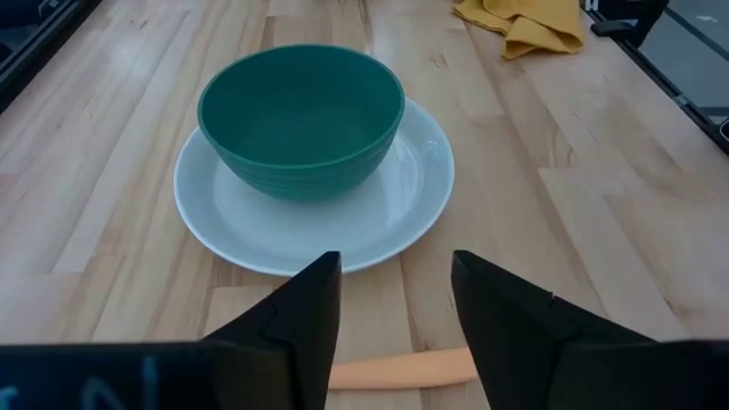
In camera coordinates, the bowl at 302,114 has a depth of 33 cm.
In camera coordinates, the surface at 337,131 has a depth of 33 cm.
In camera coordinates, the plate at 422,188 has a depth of 30 cm.
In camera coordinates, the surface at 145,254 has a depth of 27 cm.
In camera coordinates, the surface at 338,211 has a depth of 30 cm.
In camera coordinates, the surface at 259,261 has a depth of 25 cm.
